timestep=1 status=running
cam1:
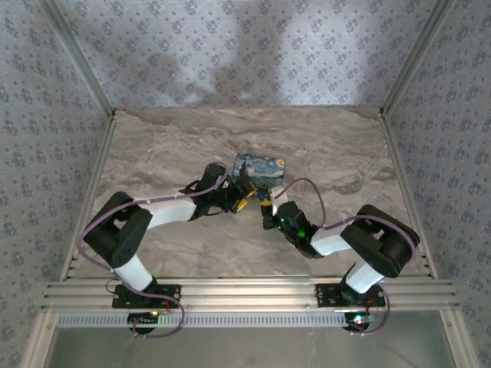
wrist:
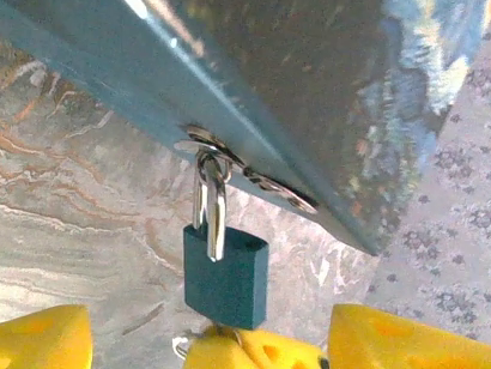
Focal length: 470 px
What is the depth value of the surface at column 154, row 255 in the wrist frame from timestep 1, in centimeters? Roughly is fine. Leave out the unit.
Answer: 19
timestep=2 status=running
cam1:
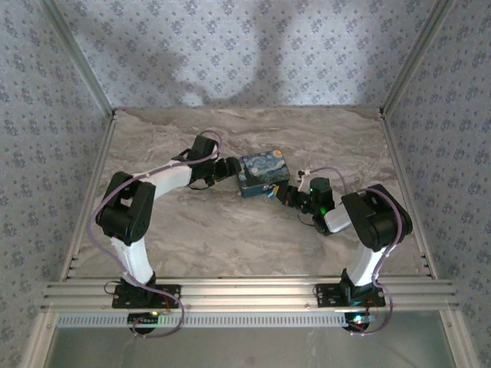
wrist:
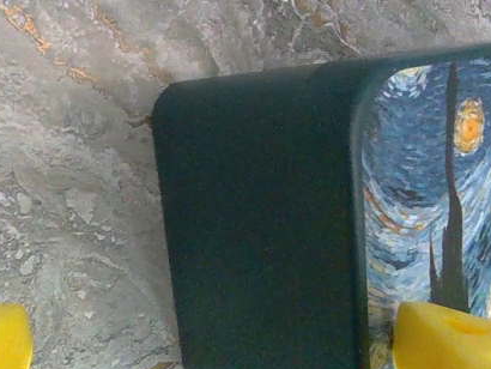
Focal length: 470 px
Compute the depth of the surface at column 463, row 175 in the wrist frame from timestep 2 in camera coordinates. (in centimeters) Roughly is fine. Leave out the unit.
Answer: 11
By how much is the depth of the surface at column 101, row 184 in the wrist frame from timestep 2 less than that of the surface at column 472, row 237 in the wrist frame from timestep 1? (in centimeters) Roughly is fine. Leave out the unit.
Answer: 50
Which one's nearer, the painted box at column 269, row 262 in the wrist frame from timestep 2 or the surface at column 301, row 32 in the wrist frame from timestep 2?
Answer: painted box at column 269, row 262 in the wrist frame from timestep 2
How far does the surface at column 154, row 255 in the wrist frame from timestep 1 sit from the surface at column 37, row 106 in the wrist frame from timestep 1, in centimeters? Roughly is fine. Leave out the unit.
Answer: 9
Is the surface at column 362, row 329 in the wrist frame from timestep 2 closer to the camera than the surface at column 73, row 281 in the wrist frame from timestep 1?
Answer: Yes
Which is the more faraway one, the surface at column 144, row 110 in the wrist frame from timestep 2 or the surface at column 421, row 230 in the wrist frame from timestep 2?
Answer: surface at column 144, row 110 in the wrist frame from timestep 2
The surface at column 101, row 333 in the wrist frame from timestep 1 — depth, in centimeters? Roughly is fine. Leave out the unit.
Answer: 18
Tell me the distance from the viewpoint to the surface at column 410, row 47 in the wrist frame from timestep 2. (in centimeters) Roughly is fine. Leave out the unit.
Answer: 22
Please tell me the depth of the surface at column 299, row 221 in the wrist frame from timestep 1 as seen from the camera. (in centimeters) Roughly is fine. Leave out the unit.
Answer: 32
